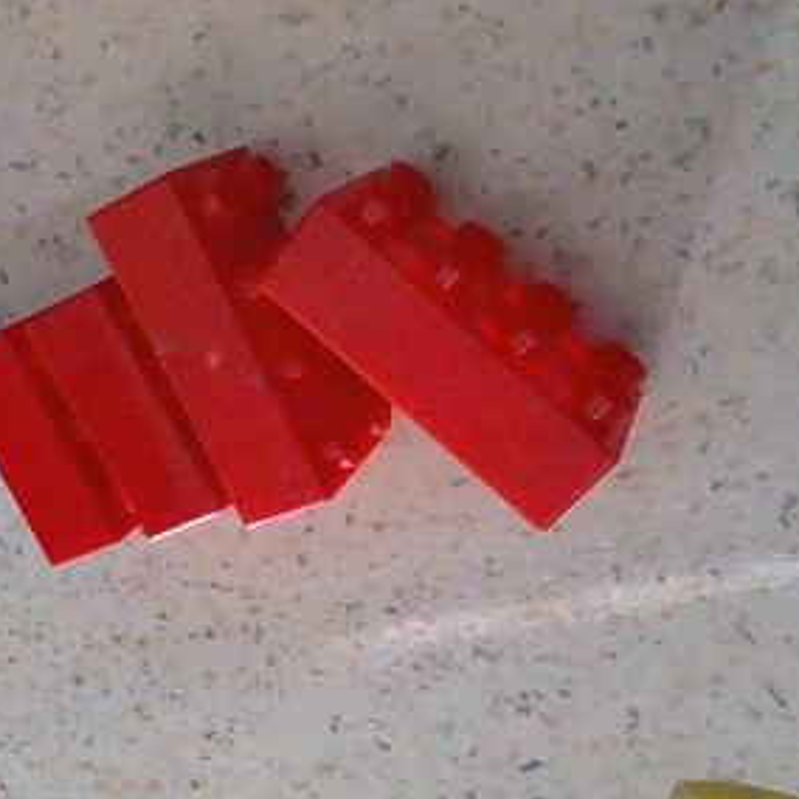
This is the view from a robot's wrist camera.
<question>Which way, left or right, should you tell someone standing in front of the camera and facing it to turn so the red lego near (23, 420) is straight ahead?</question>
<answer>Right</answer>
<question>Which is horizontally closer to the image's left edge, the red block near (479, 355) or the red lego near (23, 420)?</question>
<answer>The red lego</answer>
